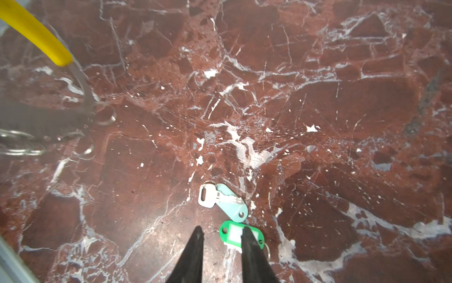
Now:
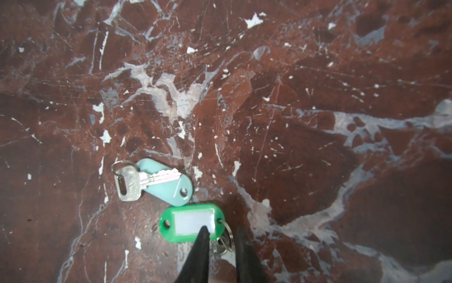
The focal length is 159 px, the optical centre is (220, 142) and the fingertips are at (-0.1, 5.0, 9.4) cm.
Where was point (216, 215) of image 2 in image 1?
[259, 237]
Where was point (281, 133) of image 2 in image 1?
[312, 202]
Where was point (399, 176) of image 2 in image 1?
[383, 259]
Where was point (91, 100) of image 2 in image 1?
[197, 134]
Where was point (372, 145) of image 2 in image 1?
[369, 232]
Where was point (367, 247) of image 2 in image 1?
out of view
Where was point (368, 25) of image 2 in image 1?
[381, 158]
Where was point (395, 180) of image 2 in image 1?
[380, 261]
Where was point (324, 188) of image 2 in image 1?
[333, 247]
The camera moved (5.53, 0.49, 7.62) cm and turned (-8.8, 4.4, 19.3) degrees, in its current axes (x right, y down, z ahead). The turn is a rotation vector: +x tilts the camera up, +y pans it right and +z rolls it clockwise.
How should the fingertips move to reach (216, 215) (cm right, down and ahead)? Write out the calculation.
Match in image 1: (259, 237)
Lens distortion: small
Corrected for the turn = (259, 237) rotated by (8.8, -4.4, -19.3) degrees = (267, 191)
Parallax in x = 267 - 216 = 51 px
Pixels from centre = 267 - 220 = 47 px
Depth = (focal length · move right - pixels from centre · move ahead) / parallax = (159 · 5.53 - 47 · 7.62) / 51 = (879.27 - 358.14) / 51 = 521.13 / 51 = 10.2 cm
Right of the camera ≈ -0.2 cm
Down from the camera ≈ 4.3 cm
Offset = (right, down, depth) - fingertips = (-0.2, 4.3, 10.2) - (-0.1, 5.0, 9.4) = (-0.1, -0.7, 0.8) cm
Would the fingertips close on that exact spot? maybe
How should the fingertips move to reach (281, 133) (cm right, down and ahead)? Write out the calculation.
Match in image 1: (312, 202)
Lens distortion: small
Corrected for the turn = (312, 202) rotated by (8.8, -4.4, -19.3) degrees = (304, 145)
Parallax in x = 304 - 281 = 23 px
Pixels from centre = 304 - 220 = 84 px
Depth = (focal length · move right - pixels from centre · move ahead) / parallax = (159 · 5.53 - 84 · 7.62) / 23 = (879.27 - 640.08) / 23 = 239.19 / 23 = 10.4 cm
Right of the camera = (x - centre x) · depth / focal length = (281 - 220) · 10.4 / 159 = 4.0 cm
Down from the camera = (y - centre y) · depth / focal length = (133 - 142) · 10.4 / 159 = -0.6 cm
Offset = (right, down, depth) - fingertips = (4.0, -0.6, 10.4) - (-0.1, 5.0, 9.4) = (4.1, -5.6, 1.0) cm
Would the fingertips close on that exact spot? no
